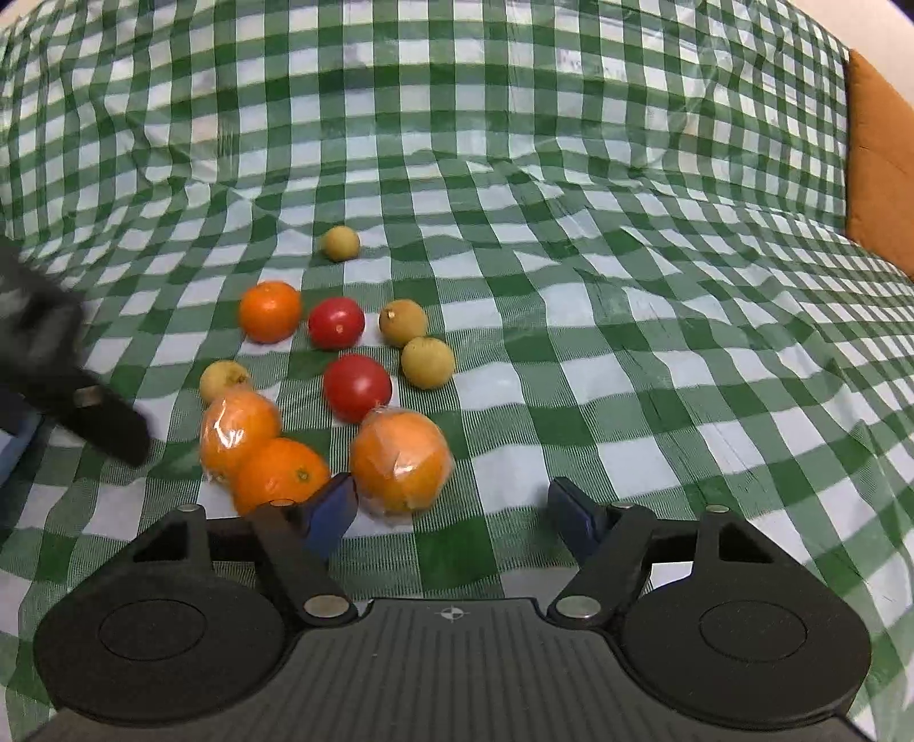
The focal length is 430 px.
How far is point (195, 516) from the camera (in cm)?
7.8
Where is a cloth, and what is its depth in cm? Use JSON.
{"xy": [604, 194], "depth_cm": 39.1}
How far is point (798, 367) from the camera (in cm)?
23.0
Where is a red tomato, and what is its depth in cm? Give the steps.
Location: (357, 382)
Opposite edges: (328, 403), (383, 367)
Size in pixels = √((383 - 328)² + (403 - 367)²) = 66 px
True size ≈ 2.9 cm
Distance from the camera = focal length · true size / size in pixels = 430 · 2.9 / 66 = 18.9 cm
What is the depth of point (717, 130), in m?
0.426
